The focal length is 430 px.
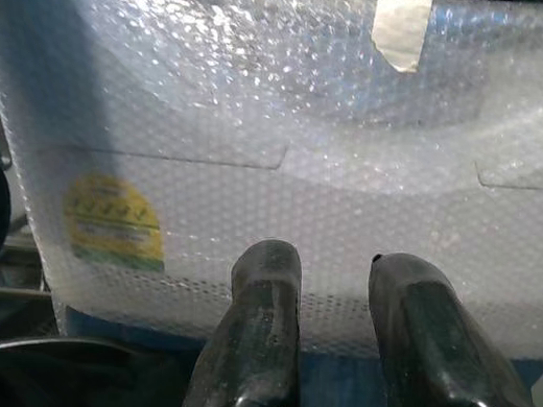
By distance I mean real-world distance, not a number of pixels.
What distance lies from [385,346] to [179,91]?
24.6cm

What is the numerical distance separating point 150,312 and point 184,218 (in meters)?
0.105

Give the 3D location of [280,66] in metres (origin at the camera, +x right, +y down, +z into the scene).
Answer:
(0.006, -0.088, 0.276)

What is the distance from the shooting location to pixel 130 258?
347mm

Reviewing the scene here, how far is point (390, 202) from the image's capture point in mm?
294

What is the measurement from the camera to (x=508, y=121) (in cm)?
27.5

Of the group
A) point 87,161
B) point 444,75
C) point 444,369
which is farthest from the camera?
point 87,161

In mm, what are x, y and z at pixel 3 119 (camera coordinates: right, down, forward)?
(-194, -61, 321)

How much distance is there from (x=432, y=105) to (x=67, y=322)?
1.259 ft

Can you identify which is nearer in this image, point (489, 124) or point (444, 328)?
point (444, 328)

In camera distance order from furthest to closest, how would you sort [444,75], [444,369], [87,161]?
[87,161] → [444,75] → [444,369]

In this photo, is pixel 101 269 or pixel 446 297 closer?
pixel 446 297

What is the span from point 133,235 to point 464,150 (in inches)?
9.95

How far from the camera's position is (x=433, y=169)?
0.936 feet

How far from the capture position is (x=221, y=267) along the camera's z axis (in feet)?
1.101

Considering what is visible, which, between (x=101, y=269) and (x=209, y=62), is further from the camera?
(x=101, y=269)

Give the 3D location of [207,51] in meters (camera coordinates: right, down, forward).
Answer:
(-0.041, -0.097, 0.279)

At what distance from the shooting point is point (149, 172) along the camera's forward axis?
1.018 feet

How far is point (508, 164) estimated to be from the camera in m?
0.282

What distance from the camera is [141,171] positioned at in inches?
12.25

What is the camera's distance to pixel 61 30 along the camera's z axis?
0.281 metres

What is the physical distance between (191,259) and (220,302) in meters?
0.046

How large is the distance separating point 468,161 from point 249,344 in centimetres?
26.6
